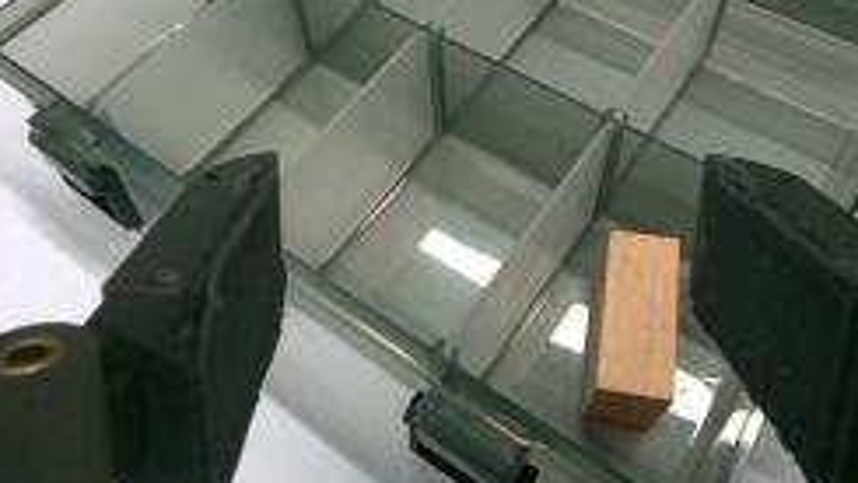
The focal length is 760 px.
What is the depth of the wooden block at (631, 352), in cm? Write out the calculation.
Actual size ≈ 4.0 cm
Opposite edges: (626, 428), (639, 232)
Size in the image = √((639 - 626)² + (428 - 232)²) = 196 px
Depth = focal length · actual size / size in the image = 760 · 4.0 / 196 = 15.5 cm
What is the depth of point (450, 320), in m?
0.180
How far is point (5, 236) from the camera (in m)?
0.203
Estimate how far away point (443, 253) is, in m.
0.190
